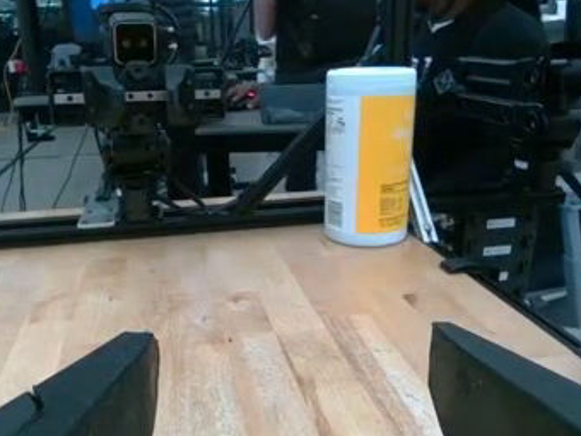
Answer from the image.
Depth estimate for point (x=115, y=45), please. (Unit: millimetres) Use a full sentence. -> The range from the camera to point (x=115, y=45) is 587 millimetres.
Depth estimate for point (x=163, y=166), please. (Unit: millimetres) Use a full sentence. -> The range from the camera to point (x=163, y=166) is 752 millimetres.
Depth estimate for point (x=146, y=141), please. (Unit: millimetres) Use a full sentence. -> The range from the camera to point (x=146, y=141) is 717 millimetres.
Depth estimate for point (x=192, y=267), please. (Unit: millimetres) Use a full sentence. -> The range from the camera to point (x=192, y=267) is 635 millimetres.
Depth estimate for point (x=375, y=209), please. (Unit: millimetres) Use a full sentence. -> The range from the camera to point (x=375, y=209) is 685 millimetres.
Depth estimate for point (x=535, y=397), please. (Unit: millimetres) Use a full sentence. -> The range from the camera to point (x=535, y=397) is 76 millimetres.
